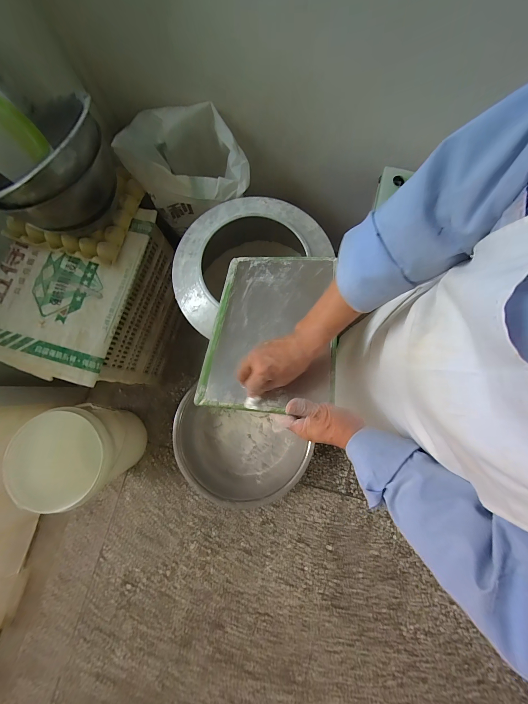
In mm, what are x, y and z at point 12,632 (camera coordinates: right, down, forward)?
(-976, 1085, 1128)

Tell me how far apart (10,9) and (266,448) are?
142.0 centimetres

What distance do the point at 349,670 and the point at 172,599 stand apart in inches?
29.20

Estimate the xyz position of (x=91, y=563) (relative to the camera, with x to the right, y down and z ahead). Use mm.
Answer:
(-705, 861, 1170)

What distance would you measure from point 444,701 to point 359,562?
53.1 cm

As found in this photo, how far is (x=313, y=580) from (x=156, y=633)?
2.150 ft

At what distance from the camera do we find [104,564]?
1.167 m

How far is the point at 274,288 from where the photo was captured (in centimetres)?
53.5

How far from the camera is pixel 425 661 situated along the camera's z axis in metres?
1.070

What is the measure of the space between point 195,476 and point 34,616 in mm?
847

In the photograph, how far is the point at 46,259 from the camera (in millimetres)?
731

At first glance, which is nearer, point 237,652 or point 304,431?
point 304,431

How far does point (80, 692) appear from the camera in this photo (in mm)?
1101

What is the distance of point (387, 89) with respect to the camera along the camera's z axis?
43.9 cm

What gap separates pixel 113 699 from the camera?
3.598 ft

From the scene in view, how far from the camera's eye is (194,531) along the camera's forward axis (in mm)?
1169

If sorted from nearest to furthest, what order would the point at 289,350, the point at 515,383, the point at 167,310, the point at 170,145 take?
the point at 515,383 → the point at 289,350 → the point at 170,145 → the point at 167,310

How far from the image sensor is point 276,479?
111.6cm

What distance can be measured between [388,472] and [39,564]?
1.541 metres

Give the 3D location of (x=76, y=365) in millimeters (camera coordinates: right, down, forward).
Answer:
(-470, 31, 708)

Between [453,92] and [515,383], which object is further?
[453,92]

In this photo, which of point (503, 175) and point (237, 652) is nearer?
point (503, 175)

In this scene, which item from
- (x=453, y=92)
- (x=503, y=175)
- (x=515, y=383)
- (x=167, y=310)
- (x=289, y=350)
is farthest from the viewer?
(x=167, y=310)
